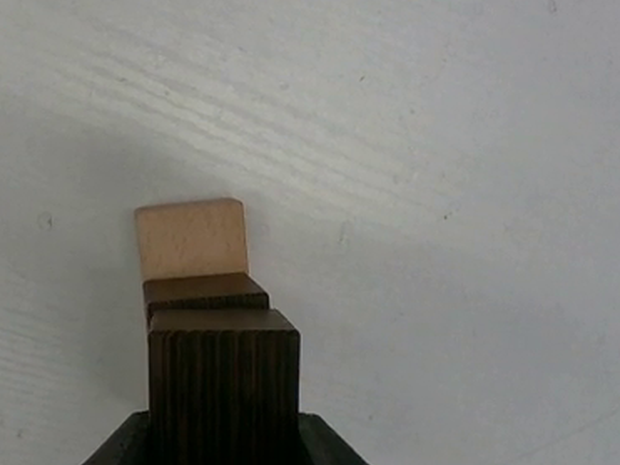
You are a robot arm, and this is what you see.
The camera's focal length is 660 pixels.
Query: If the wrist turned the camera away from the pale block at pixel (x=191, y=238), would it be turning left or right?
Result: Right.
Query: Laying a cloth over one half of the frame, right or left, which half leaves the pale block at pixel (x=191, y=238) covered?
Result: Left.
